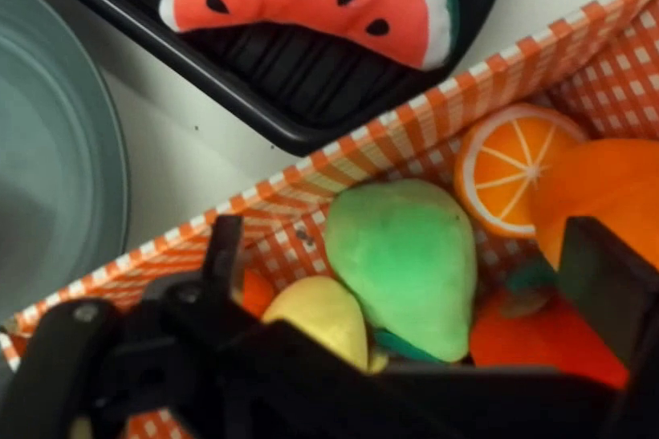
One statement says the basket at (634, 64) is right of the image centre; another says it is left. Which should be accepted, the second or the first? the first
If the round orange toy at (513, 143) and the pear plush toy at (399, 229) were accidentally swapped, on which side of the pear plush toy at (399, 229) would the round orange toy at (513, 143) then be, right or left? left
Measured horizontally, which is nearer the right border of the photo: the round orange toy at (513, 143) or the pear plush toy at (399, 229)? the round orange toy
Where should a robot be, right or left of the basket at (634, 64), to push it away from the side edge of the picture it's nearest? right
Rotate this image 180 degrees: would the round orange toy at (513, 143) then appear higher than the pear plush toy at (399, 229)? no
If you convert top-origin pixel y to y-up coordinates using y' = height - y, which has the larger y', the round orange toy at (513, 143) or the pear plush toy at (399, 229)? the round orange toy
